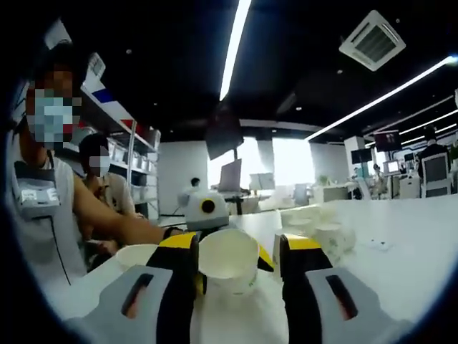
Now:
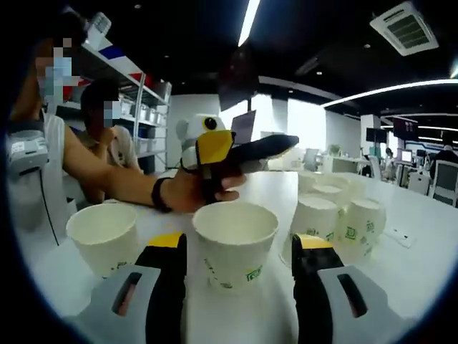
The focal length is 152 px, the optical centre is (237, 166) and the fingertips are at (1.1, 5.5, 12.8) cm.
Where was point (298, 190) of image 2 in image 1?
[282, 226]
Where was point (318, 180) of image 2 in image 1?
[295, 215]
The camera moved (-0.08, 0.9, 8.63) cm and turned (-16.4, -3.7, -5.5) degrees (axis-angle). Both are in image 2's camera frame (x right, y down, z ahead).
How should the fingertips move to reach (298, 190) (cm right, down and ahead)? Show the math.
In image 1: (282, 226)
Lens distortion: too large to triangulate
Depth ≈ 32.1 cm
Right of the camera ≈ 13.8 cm
Down from the camera ≈ 5.6 cm
Offset = (right, down, depth) - fingertips = (13.8, 5.6, 32.1) - (1.1, 5.5, 12.8) = (12.7, 0.1, 19.3) cm
Between the fingers? no
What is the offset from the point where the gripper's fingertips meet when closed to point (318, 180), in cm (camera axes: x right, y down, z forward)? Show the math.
In image 1: (295, 215)
Lens distortion: too large to triangulate
Depth ≈ 28.5 cm
Right of the camera ≈ 16.7 cm
Down from the camera ≈ 2.9 cm
Offset = (right, down, depth) - fingertips = (16.7, 2.9, 28.5) - (1.1, 5.5, 12.8) = (15.6, -2.6, 15.7) cm
Between the fingers? no
